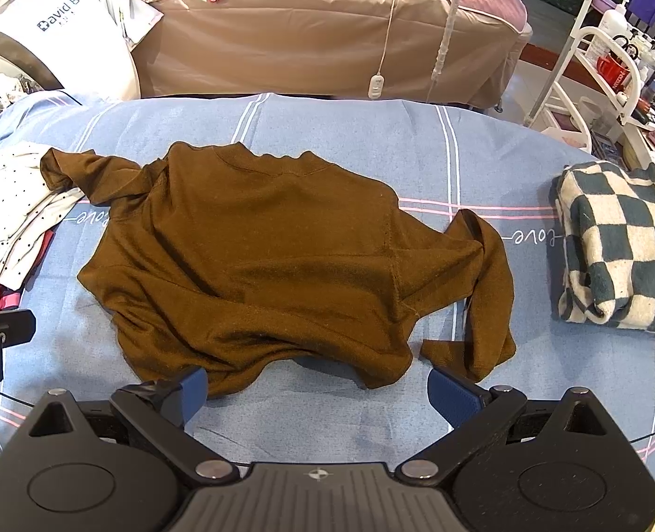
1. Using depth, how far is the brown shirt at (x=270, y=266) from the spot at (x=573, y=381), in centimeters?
About 40.2 centimeters.
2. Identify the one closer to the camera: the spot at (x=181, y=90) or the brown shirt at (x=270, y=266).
The brown shirt at (x=270, y=266).
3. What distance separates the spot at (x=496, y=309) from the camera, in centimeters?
About 37.2 centimeters.
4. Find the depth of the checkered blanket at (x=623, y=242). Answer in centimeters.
About 30.9 centimeters.
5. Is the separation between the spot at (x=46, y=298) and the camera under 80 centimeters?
Yes.
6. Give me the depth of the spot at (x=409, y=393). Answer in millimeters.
About 362 millimeters.
